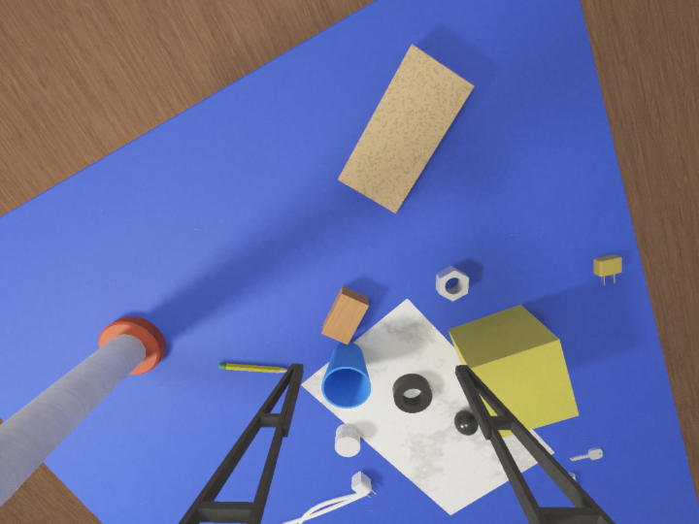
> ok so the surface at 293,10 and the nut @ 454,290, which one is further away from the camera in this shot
surface at 293,10
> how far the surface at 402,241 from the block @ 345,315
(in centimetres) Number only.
12.8
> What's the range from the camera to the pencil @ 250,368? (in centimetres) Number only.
50.3
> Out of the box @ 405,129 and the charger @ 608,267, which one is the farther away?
charger
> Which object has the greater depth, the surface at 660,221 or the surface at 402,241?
surface at 660,221
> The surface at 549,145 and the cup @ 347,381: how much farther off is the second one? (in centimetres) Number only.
7.2
